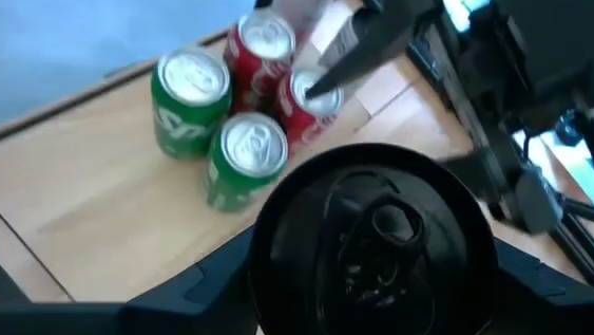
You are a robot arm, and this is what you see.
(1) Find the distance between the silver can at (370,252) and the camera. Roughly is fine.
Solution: 0.07 m.
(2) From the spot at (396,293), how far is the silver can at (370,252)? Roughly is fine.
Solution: 0.01 m.
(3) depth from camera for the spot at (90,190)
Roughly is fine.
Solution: 0.34 m.
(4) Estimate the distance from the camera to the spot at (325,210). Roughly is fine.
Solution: 0.08 m.
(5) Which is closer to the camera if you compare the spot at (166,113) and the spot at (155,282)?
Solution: The spot at (166,113).
